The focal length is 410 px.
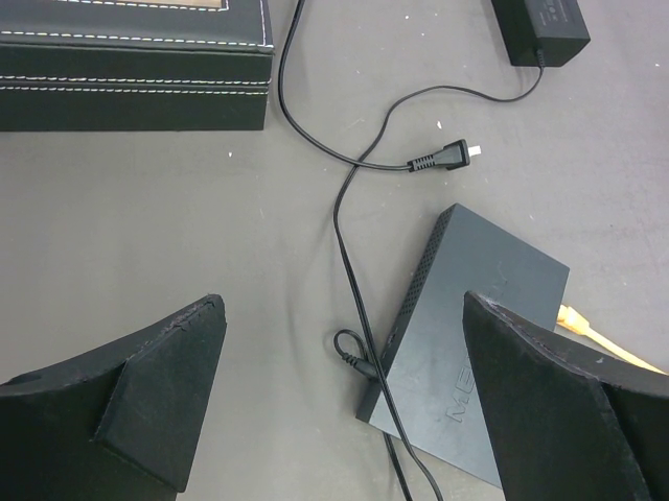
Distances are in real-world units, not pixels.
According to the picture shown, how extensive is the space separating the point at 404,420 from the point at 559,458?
6.57 inches

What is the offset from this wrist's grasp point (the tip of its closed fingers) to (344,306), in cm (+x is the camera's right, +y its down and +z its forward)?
(0.2, 1.8, 12.5)

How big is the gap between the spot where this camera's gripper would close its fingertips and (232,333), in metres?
0.128

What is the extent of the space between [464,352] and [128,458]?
8.40 inches

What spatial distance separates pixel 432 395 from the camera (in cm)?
24.6

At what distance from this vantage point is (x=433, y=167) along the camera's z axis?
1.049 feet

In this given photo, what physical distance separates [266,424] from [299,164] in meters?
0.174

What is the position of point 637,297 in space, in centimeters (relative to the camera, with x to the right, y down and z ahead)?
(24.6, 3.9, 33.4)

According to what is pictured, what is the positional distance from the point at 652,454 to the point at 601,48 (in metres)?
0.471

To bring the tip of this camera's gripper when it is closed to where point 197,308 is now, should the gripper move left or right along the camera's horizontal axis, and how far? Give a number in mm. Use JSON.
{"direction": "left", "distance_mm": 46}

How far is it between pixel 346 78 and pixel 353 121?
0.127 ft

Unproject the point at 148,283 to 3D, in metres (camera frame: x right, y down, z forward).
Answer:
(-0.117, 0.020, 0.249)

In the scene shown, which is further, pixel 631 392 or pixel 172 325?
pixel 172 325

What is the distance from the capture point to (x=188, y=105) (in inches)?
9.98

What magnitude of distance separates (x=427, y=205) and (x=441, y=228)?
0.099 ft

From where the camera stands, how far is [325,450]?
0.813ft

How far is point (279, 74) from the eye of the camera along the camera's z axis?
0.307m

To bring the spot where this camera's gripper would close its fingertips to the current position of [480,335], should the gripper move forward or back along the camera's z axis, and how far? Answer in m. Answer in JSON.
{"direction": "back", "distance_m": 0.021}

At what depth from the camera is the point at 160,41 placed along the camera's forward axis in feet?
0.687

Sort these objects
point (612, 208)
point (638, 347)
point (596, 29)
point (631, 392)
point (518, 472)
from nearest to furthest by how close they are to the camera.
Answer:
point (631, 392) → point (518, 472) → point (638, 347) → point (612, 208) → point (596, 29)

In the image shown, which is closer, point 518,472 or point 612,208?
point 518,472

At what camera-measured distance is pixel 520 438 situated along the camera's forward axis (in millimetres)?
100

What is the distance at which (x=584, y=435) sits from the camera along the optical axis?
0.072 meters

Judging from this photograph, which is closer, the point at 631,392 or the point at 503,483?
the point at 631,392

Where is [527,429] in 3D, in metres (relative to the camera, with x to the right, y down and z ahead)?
(0.044, 0.042, 0.096)

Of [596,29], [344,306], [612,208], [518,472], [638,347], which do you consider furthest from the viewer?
[596,29]

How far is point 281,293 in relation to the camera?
26.7cm
